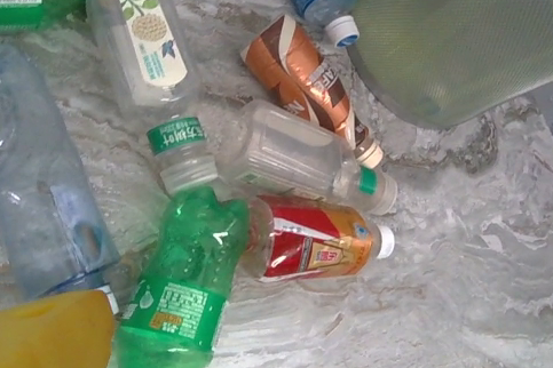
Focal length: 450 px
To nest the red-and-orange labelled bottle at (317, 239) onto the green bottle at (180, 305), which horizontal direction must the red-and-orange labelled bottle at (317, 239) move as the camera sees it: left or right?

left

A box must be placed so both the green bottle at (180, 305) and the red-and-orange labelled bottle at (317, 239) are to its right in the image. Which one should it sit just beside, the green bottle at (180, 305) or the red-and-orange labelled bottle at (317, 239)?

the green bottle

